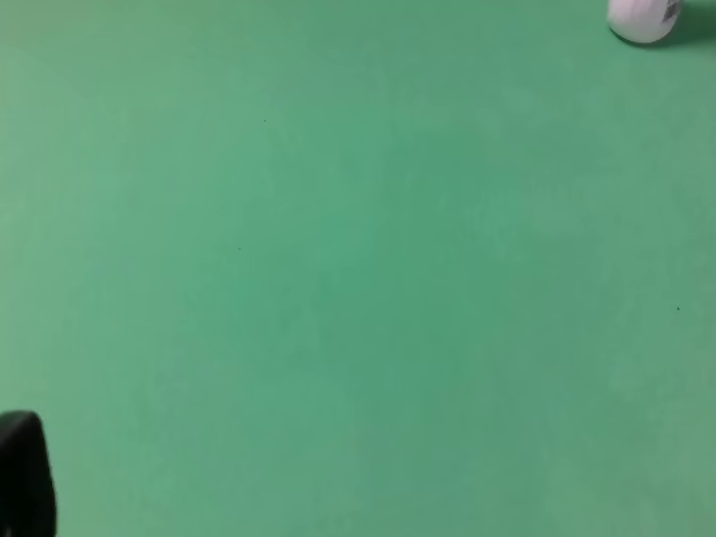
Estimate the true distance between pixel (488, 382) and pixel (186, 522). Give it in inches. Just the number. 5.7
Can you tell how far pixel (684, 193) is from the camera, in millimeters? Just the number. 420
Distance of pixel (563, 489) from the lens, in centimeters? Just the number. 34.2
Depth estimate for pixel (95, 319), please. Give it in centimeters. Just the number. 38.9
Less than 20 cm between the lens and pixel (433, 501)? no
